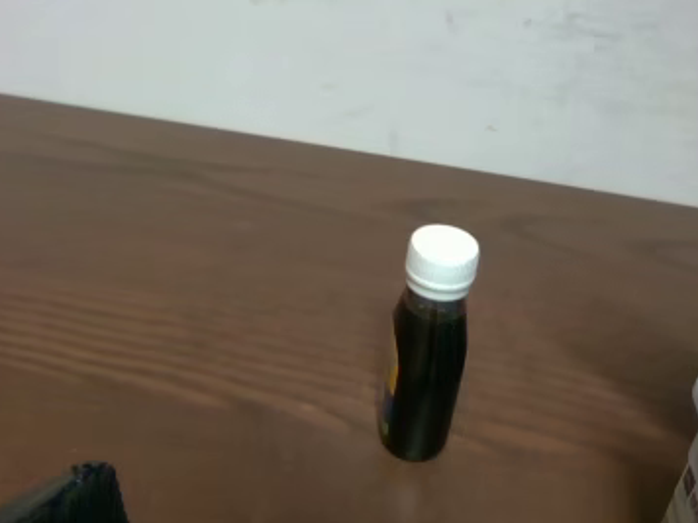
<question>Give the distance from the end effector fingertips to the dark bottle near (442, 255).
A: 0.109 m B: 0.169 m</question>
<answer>B: 0.169 m</answer>
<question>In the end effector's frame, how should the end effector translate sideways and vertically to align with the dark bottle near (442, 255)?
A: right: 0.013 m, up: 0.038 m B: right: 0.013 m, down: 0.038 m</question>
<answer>B: right: 0.013 m, down: 0.038 m</answer>
